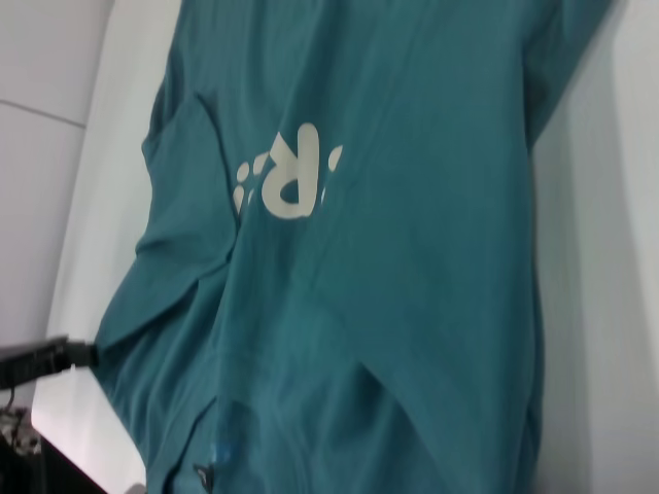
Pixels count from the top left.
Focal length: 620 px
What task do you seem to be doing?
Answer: You seem to be handling a teal garment laid out on a white surface, perhaps to fold or straighten it.
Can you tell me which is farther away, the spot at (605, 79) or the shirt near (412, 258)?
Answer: the shirt near (412, 258)
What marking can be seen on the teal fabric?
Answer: A pale letter-like shape with small light marks beside it
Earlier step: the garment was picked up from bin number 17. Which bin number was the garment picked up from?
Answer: The garment was picked up from bin number 17.
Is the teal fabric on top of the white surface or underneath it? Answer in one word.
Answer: Top
